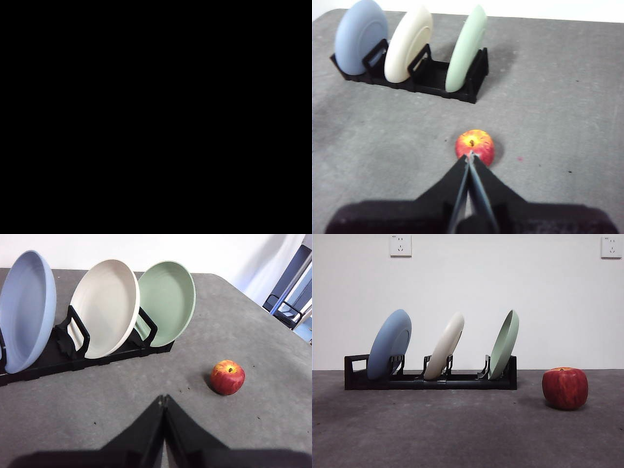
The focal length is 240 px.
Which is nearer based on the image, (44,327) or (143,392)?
(44,327)

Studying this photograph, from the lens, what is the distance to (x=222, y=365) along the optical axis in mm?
534

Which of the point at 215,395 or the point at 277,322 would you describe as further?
the point at 277,322

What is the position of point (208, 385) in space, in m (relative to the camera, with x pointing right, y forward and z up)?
(0.121, 0.561, -0.081)

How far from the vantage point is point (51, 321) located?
1.182ft

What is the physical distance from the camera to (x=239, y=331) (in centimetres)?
80.4

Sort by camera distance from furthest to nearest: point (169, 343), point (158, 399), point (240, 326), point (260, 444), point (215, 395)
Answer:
point (240, 326) → point (169, 343) → point (215, 395) → point (260, 444) → point (158, 399)

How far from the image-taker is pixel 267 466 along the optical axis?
51mm

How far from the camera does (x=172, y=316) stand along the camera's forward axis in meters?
0.562

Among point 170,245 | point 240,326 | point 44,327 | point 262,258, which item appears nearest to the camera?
point 44,327

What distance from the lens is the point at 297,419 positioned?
56.4cm

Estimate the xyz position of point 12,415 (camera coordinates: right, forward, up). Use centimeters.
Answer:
(-22.0, 38.2, -9.9)

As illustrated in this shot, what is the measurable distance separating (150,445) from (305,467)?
4.8 centimetres

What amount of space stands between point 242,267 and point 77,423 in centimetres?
114.4

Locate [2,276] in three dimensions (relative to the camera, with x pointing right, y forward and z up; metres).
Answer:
(-0.391, 0.640, 0.189)

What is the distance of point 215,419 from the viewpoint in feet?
1.609

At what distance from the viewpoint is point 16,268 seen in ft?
1.438

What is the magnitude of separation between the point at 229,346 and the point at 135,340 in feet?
0.991

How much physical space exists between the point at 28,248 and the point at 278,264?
1296mm

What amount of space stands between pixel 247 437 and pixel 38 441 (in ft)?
1.228

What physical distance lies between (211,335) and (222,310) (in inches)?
7.66

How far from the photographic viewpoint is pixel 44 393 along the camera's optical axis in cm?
42.6

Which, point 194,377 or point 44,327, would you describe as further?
point 194,377
